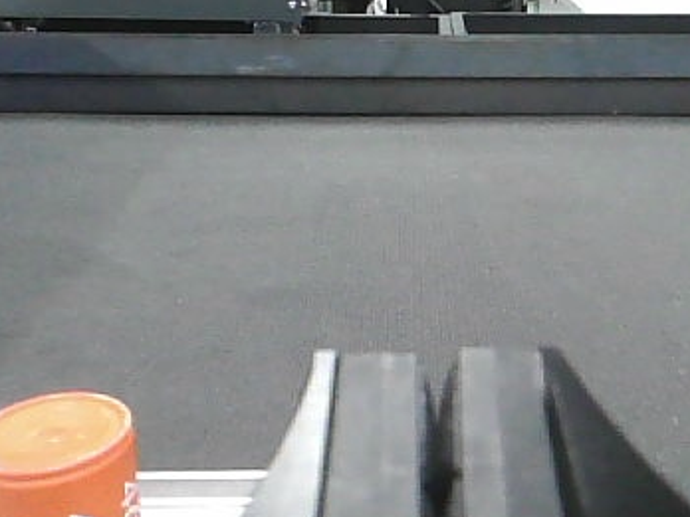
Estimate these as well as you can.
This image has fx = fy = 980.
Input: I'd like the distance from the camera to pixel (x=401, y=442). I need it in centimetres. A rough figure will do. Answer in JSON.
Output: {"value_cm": 9}
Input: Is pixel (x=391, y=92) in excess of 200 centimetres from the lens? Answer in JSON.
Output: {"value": false}
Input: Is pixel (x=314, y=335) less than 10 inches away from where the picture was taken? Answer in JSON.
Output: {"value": false}
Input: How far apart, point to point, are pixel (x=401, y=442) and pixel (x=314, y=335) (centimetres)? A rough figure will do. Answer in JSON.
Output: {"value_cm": 44}
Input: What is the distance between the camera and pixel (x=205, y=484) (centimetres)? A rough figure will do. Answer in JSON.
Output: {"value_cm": 41}
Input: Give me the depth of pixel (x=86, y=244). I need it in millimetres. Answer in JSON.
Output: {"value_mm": 691}
